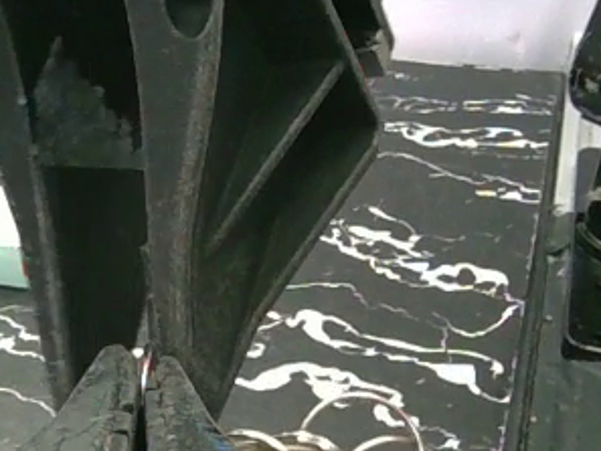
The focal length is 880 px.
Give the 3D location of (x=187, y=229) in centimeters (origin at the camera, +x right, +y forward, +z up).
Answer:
(-1.9, 14.5, -0.1)

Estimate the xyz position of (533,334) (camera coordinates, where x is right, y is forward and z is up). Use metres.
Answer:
(0.113, 0.456, -0.055)

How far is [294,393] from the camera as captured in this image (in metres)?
0.41

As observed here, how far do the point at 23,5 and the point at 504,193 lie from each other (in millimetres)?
447

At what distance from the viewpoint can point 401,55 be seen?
76.3cm

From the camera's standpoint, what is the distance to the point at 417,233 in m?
0.53

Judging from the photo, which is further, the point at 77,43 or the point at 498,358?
the point at 498,358

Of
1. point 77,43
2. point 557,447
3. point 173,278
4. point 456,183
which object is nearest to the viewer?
point 173,278

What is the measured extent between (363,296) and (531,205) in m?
0.14

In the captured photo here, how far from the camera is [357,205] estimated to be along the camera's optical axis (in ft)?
1.81

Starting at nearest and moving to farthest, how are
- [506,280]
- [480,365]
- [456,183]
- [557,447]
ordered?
[557,447] → [480,365] → [506,280] → [456,183]

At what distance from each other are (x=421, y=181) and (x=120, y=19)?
0.43m

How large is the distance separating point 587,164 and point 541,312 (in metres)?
0.14

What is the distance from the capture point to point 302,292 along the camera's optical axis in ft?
1.57

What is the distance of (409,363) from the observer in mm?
437

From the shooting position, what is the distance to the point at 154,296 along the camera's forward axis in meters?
0.14

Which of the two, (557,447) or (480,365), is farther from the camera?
(480,365)

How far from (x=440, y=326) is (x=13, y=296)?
228mm

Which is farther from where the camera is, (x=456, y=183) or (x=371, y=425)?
(x=456, y=183)

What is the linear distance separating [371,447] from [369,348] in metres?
0.06

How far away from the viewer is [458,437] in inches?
15.66

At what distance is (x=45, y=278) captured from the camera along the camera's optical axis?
0.16m

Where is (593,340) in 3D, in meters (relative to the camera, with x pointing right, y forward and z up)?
(0.139, 0.447, -0.056)
